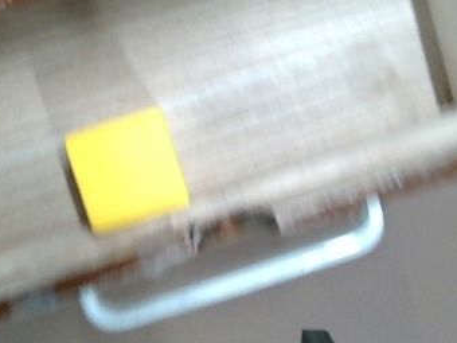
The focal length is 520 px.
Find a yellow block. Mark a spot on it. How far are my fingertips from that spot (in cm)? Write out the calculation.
Where the fingertips would meet: at (153, 342), depth ≈ 16.4 cm
Yellow block: at (125, 167), depth ≈ 29.8 cm
Forward = object depth − fingertip depth = 29.8 − 16.4 = 13.4 cm
Right of the fingertips ≈ -2.5 cm
Down from the fingertips ≈ -5.1 cm
Total distance = √(forward² + right² + down²) = √(13.4² + (-2.5)² + (-5.1)²) = 14.6 cm
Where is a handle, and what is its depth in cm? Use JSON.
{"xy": [110, 315], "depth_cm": 41.7}
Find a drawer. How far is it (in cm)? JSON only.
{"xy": [328, 63], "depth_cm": 33.7}
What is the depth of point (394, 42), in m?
0.338
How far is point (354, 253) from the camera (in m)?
0.429
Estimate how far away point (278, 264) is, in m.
0.421
